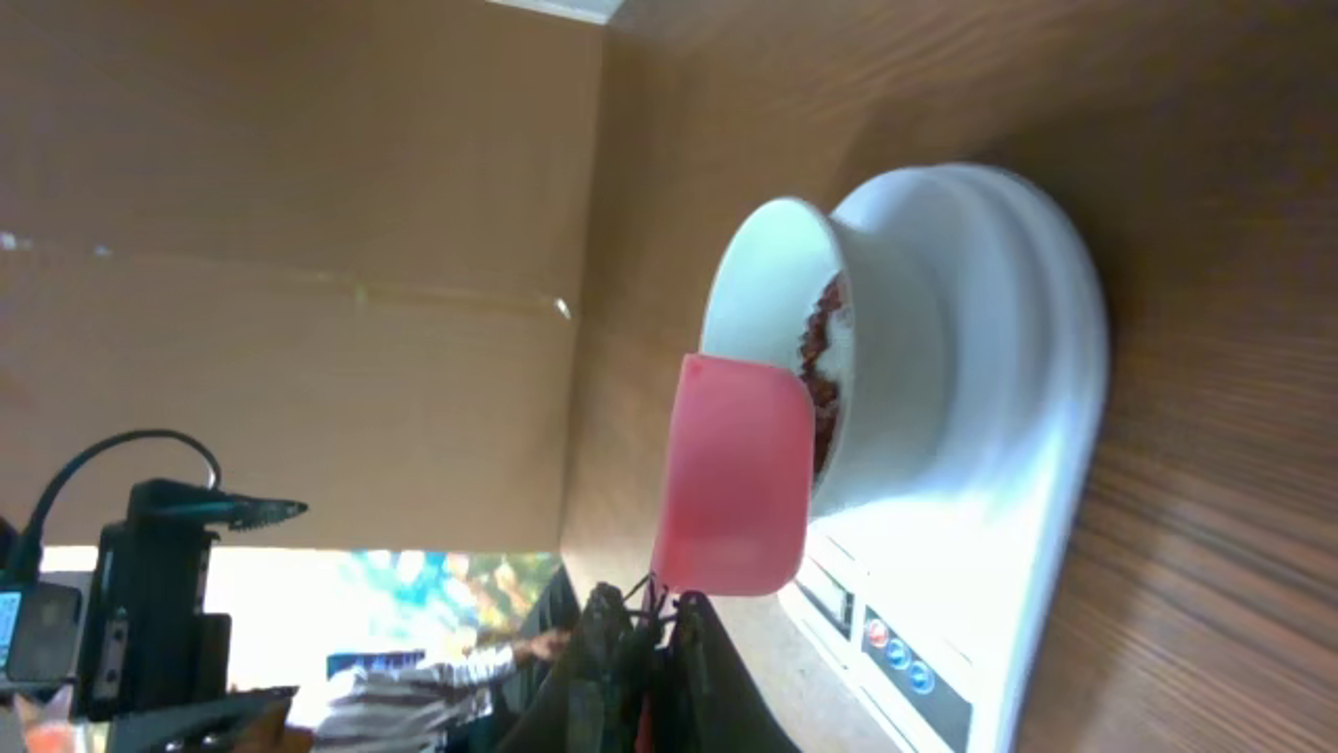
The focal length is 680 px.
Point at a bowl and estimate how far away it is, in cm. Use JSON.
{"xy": [791, 247], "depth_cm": 26.9}
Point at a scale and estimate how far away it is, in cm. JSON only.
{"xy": [916, 595], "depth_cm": 25.3}
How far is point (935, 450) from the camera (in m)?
0.221
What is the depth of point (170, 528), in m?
0.371
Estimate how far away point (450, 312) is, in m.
1.003
